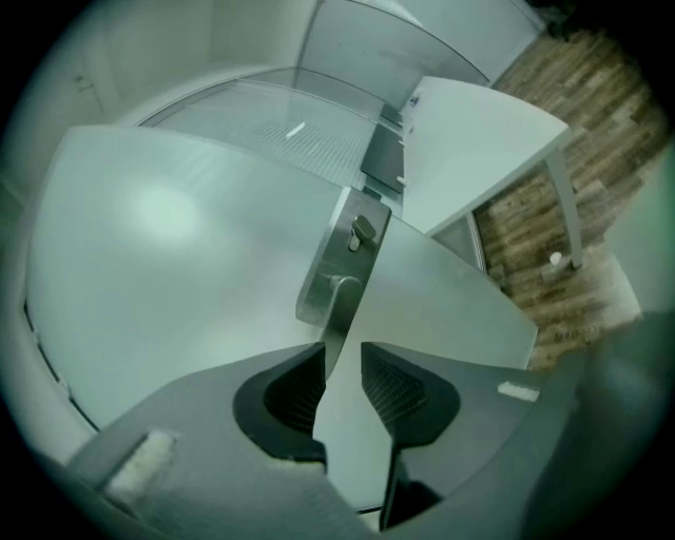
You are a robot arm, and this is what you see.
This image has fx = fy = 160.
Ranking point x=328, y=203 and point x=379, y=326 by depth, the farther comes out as point x=328, y=203.
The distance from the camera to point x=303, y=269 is 17.6 in.
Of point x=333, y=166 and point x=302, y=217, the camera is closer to point x=302, y=217.
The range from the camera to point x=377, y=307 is 18.9 in.
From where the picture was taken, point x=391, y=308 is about 19.4 in away.
